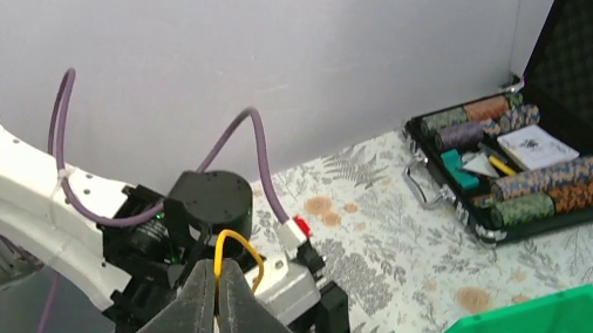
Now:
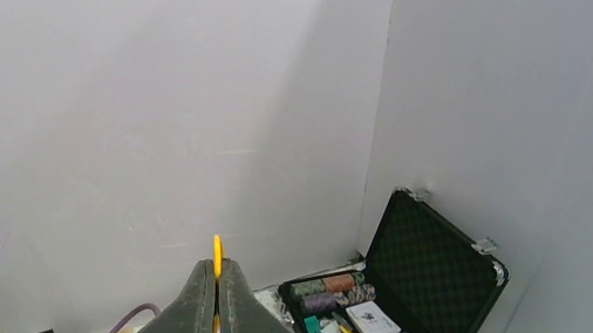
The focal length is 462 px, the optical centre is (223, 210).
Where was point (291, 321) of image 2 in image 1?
[423, 160]
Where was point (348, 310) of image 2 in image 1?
[500, 139]
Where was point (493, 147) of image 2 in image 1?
out of view
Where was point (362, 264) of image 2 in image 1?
[519, 84]
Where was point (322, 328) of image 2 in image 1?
[466, 164]
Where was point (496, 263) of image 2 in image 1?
out of view
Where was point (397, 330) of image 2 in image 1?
[574, 155]
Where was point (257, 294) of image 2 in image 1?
[380, 137]
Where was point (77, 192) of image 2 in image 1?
[153, 37]
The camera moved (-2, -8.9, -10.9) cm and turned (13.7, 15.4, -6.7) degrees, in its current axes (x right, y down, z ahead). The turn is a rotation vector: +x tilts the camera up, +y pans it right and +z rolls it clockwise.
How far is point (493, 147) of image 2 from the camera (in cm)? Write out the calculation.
Match in image 1: out of view, so can't triangulate
Estimated depth: about 76.3 cm
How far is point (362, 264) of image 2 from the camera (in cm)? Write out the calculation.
Match in image 1: (519, 84)
Lens distortion: small
Without the rotation = (519, 84) rotated by (-13.7, -15.4, 6.7) degrees = (366, 229)
Disparity in y = 229 - 264 = -35 px
Pixels from centre = 229 - 210 = 19 px
Depth = (focal length * move down - pixels from centre * move ahead) / disparity = (462 * (-8.9) - 19 * (-10.9)) / (-35) = (-4111.8 - (-207.1)) / (-35) = -3904.7 / (-35) = 111.6 cm
